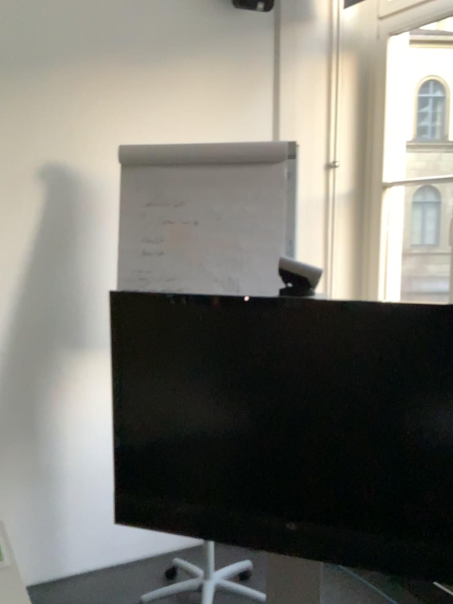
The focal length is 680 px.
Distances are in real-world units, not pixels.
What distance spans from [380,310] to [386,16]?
201 centimetres

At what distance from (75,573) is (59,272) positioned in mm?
1399

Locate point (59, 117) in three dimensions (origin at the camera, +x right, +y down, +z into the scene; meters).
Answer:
(-0.71, -0.78, 2.89)

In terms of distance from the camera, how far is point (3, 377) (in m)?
2.88

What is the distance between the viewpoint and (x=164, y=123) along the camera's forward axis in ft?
10.2

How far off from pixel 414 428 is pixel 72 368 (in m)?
1.60

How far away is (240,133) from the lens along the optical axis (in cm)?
330

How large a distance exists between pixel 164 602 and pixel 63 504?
2.14ft

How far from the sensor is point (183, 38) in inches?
123

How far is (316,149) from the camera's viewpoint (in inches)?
139

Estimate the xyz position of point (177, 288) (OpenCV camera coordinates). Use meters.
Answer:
(-0.20, -0.05, 2.72)

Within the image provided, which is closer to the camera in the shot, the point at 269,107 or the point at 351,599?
the point at 351,599

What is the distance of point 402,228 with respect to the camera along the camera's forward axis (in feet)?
12.5

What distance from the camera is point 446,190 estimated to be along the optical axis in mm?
3924

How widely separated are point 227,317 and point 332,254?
1.60 metres

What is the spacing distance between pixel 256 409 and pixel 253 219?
0.87 meters

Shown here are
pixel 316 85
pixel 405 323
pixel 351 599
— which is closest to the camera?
pixel 405 323

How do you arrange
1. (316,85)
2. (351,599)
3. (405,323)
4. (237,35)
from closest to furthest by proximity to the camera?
(405,323) < (351,599) < (237,35) < (316,85)

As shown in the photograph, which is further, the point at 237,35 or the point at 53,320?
the point at 237,35

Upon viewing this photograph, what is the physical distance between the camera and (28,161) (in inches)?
112

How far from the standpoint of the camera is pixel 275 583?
2259mm

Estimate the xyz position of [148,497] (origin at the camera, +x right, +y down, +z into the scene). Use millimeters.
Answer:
(-269, 678, 2333)

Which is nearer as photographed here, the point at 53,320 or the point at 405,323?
the point at 405,323
